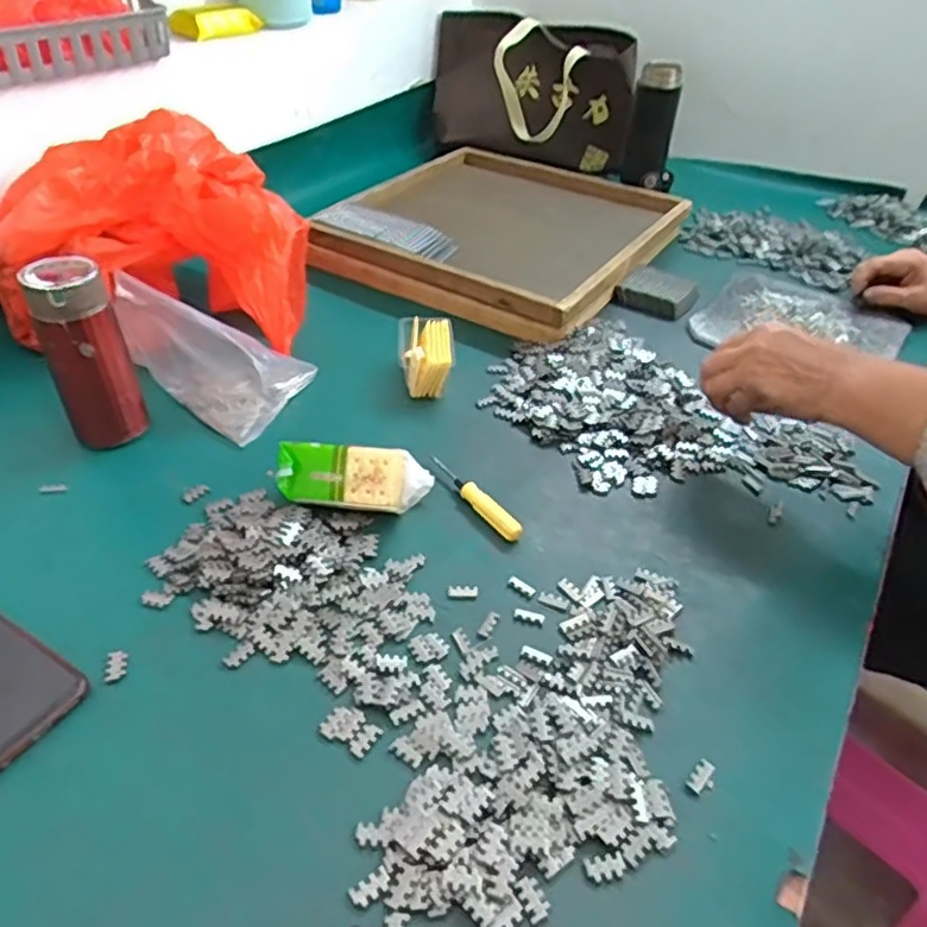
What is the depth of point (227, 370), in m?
0.658
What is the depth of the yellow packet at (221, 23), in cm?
96.0
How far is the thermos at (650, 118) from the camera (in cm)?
105.9
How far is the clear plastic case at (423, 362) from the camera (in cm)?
76.1
